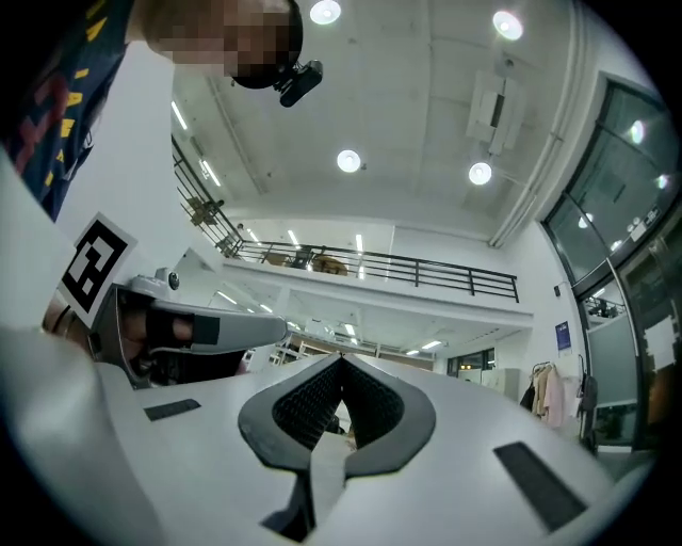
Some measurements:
What's the distance from my viewpoint to point 210,275? Answer: 14.9 ft
Is point 344,220 nearer to the point the photo was taken from than point 333,249? Answer yes or no. Answer: no
How far into the scene is point 482,363, counting from the camera? Answer: 11.7 ft
Could you estimate how far point 486,206 is from the camera? Answer: 11.5 ft
Give the 3D distance separating point 412,335 and point 482,363. Answer: 7.9 ft
How far away from the viewer does point 325,169 sit? Answer: 13.8 ft
At what distance from the camera does point 412,335 appear? Answer: 14.6 ft
